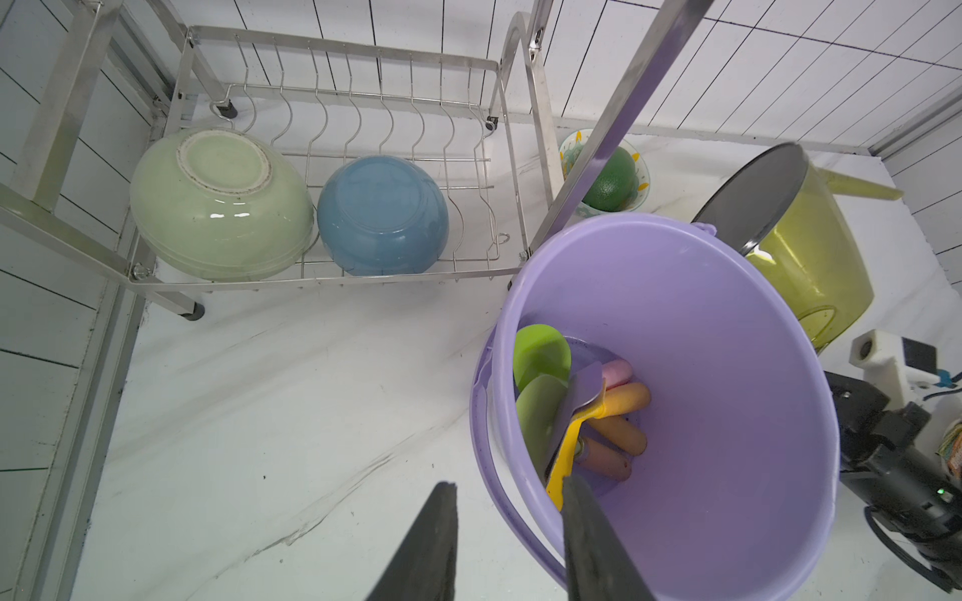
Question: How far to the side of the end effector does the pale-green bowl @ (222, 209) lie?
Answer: 18.3 centimetres to the left.

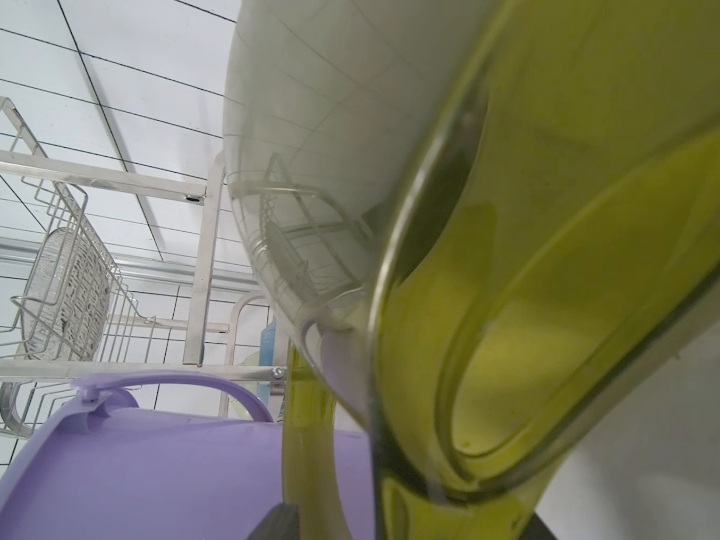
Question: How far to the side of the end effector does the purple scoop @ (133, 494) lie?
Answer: 11.5 centimetres to the left.

